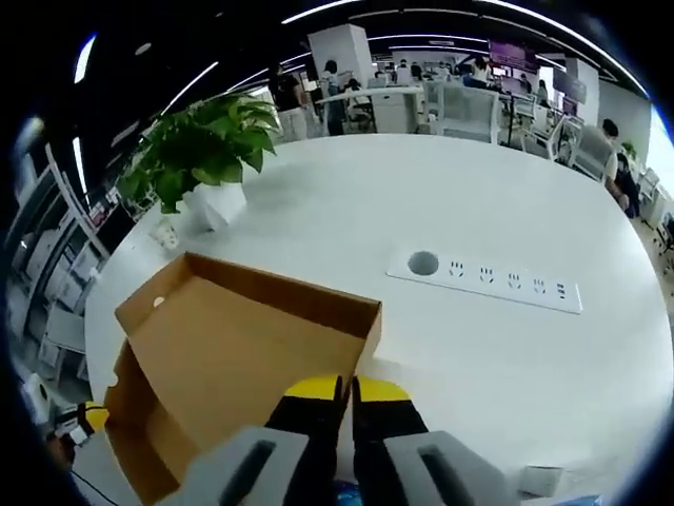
Query: Camera-to-pixel column 488, row 330 range (centimeters)? Roughly is fine. Spell it out.
Result: Twenty centimetres.
Query: Distance of pixel column 183, row 408 from the lens (centimeters)? Roughly is fine. Spell it out.
Result: Thirteen centimetres.
Query: which one is more distant pixel column 378, row 225 or pixel column 357, row 116
Result: Pixel column 357, row 116.
Query: Camera distance of pixel column 293, row 212 (centimeters)? Roughly is fine. Spell it out.
Result: Forty-three centimetres.
